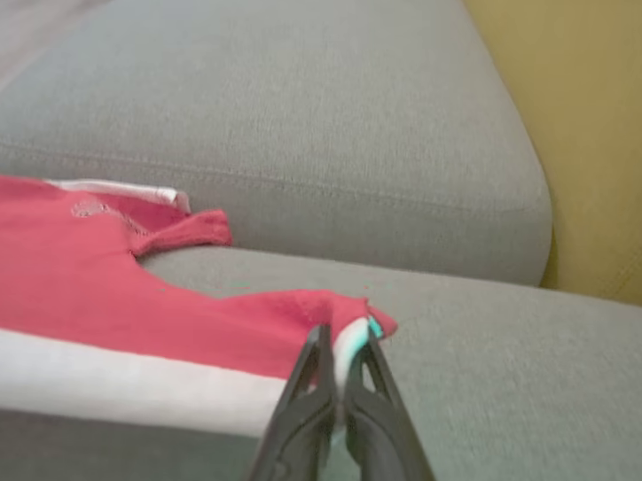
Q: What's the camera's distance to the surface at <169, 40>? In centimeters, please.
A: Roughly 48.5 centimeters.
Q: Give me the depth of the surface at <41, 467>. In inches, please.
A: Roughly 5.7 inches.
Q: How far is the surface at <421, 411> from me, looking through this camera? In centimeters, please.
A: Roughly 18.7 centimeters.
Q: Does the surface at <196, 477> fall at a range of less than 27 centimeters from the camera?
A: Yes.
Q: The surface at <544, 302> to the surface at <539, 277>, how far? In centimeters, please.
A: Roughly 17.5 centimeters.
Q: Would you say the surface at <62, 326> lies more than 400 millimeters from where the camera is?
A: No.
